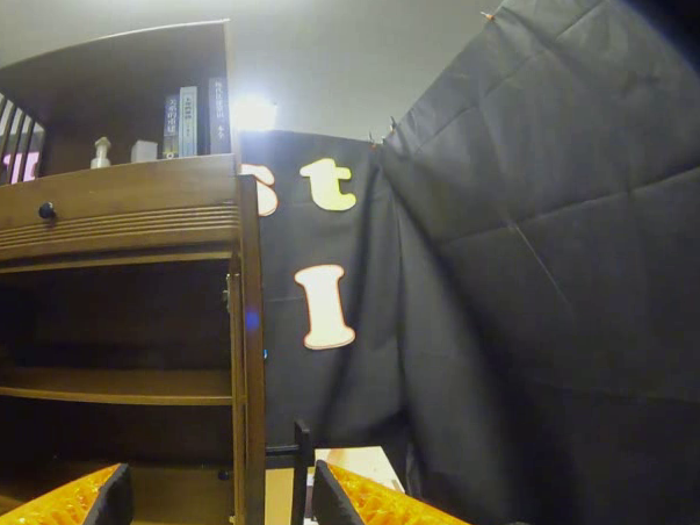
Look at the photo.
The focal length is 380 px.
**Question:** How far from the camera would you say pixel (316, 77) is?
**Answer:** Around 67.7 inches.

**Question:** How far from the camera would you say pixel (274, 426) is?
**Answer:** Around 41.1 inches.

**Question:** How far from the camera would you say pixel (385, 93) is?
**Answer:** Around 66.8 inches.

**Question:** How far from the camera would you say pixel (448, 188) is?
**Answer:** Around 42.0 inches.

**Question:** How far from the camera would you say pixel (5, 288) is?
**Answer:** Around 22.0 inches.

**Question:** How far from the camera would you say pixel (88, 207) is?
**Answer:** Around 16.9 inches.

